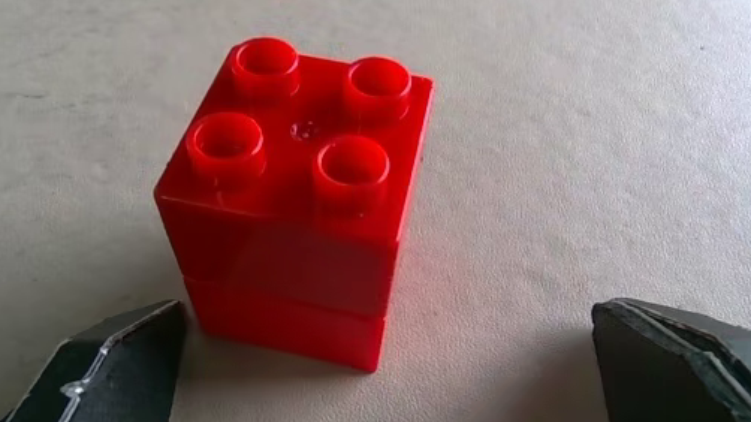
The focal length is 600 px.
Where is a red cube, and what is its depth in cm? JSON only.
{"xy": [283, 190], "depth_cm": 7.7}
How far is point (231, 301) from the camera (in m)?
0.091
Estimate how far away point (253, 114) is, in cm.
8.4
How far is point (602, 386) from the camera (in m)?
0.098
